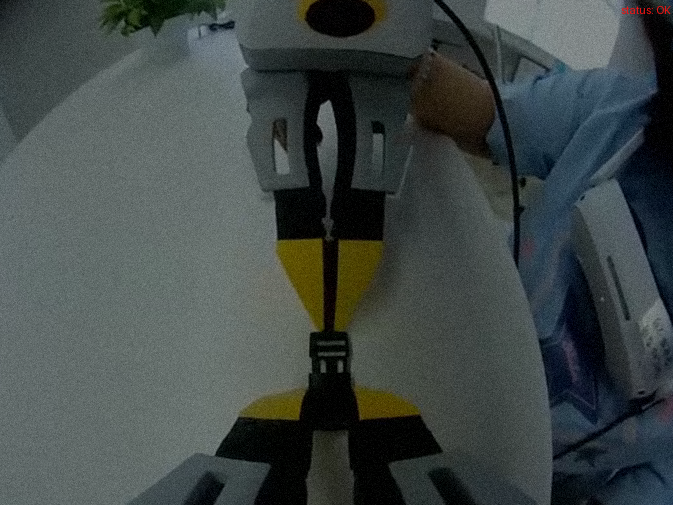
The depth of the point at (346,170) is 12.6 cm.
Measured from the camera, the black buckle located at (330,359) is 13.1 cm away.
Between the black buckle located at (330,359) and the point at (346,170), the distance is 9.3 cm.
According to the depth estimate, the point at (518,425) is 11.2 cm from the camera.
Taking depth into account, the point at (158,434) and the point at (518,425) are 20.5 cm apart.
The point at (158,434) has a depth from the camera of 9.8 cm.
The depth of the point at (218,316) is 14.1 cm.
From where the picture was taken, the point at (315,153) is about 12.8 cm away.
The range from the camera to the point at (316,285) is 12.9 cm.
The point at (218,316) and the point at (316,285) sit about 6.2 cm from each other.
